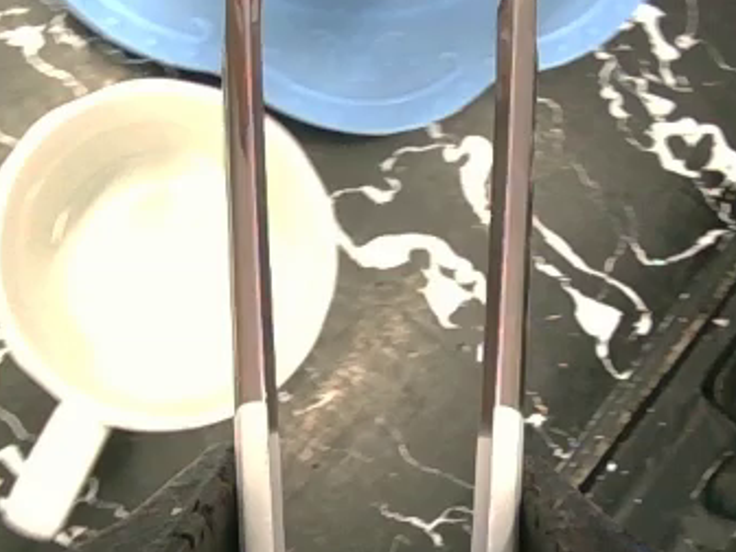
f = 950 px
distance from camera to the white mug near column 141, row 253 in centimeters? Just the number.

32.1

distance from camera to pixel column 125, row 187 in centimeters? Just the number.

31.9

distance from camera to pixel column 79, row 439 in centimeters? Just the number.

24.6

distance from camera to pixel column 546, row 209 in centimeters? Just the number.

35.8

